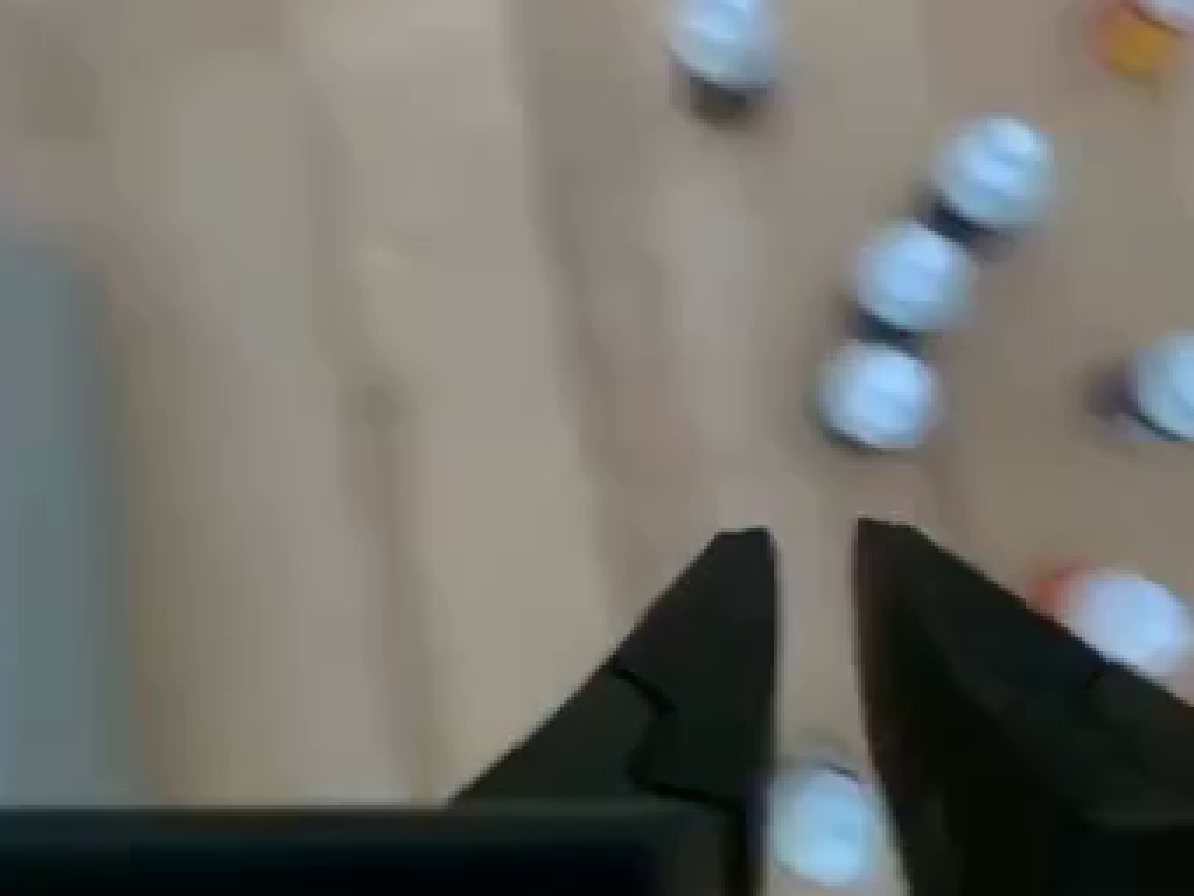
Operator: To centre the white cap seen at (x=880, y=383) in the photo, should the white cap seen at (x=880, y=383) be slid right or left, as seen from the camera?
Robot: Left.
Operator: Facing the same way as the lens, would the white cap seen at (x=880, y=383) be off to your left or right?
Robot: Right.
